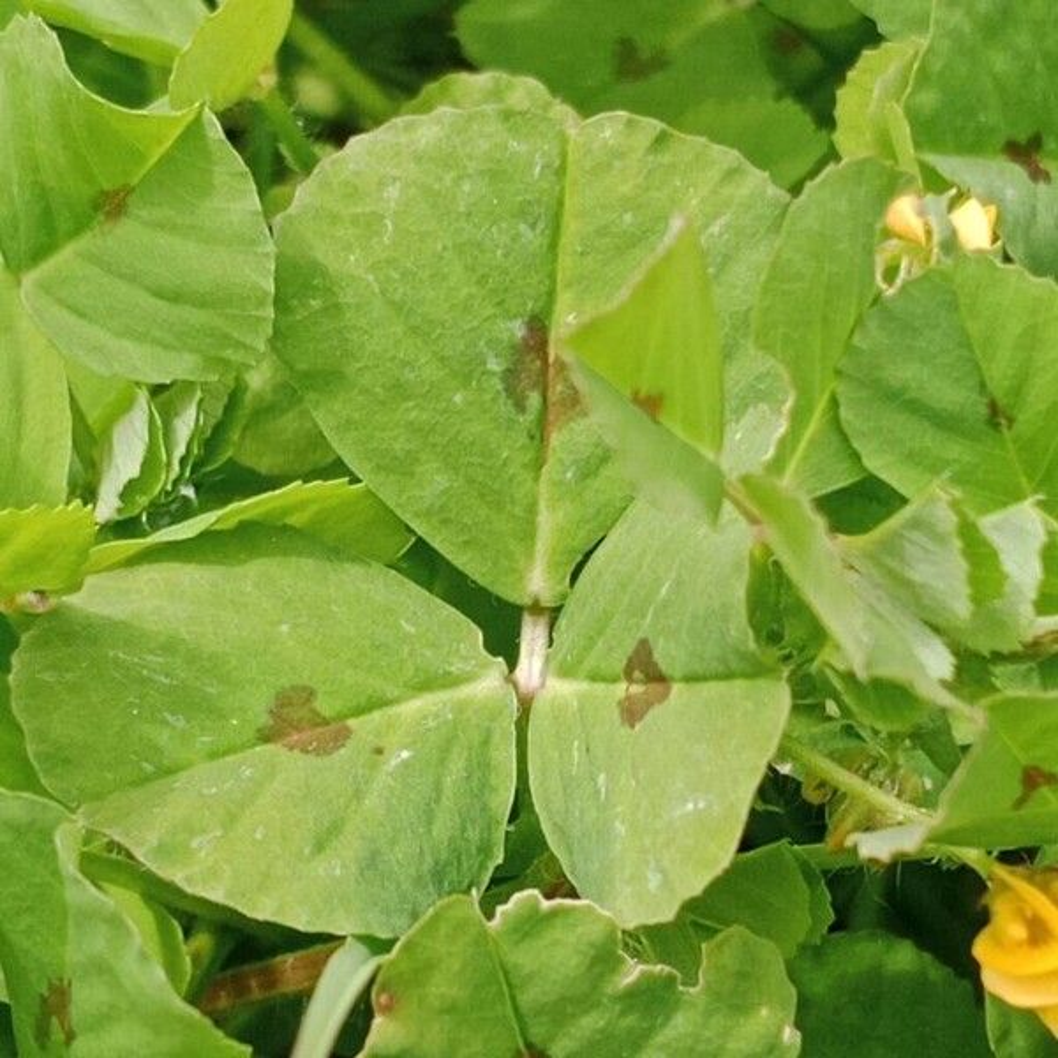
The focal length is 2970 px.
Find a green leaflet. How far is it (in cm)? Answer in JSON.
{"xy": [498, 316], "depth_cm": 13.8}
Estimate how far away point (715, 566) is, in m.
0.124
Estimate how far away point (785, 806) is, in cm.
14.8
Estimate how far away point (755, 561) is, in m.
0.123
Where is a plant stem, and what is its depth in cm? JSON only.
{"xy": [852, 783], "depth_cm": 13.0}
